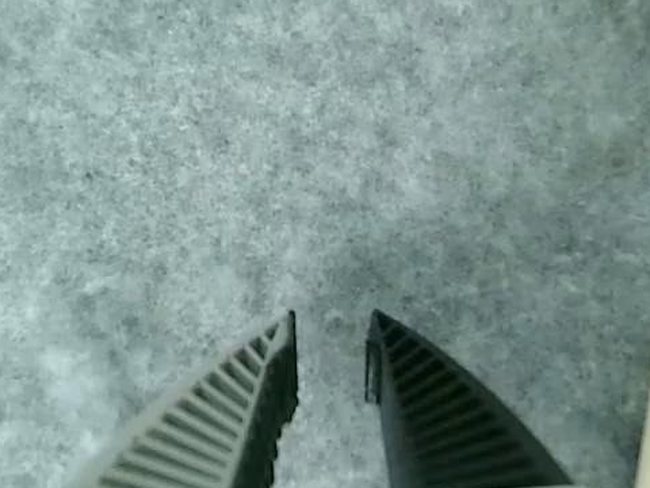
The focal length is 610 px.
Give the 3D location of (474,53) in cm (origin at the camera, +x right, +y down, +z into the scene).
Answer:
(3.4, -4.4, 13.8)

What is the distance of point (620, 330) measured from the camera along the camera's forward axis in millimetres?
135

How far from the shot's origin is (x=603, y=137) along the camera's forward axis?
0.442 feet

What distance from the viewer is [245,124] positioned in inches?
5.73

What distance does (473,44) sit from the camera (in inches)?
5.45

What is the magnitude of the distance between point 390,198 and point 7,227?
0.09 meters

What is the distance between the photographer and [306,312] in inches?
5.72

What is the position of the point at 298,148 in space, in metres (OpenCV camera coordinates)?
(-0.006, -0.022, 0.144)

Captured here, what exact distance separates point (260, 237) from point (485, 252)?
0.05 meters

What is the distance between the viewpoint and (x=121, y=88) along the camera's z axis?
0.15 meters

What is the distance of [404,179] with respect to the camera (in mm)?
141

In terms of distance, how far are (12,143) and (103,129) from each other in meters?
0.02

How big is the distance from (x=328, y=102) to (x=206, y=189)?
35 millimetres

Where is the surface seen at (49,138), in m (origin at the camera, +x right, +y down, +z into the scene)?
(-0.067, -0.025, 0.153)

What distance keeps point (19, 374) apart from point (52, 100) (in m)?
0.07

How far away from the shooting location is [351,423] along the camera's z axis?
5.66 inches

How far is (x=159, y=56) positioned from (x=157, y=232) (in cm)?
4.2

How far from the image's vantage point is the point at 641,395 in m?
0.13
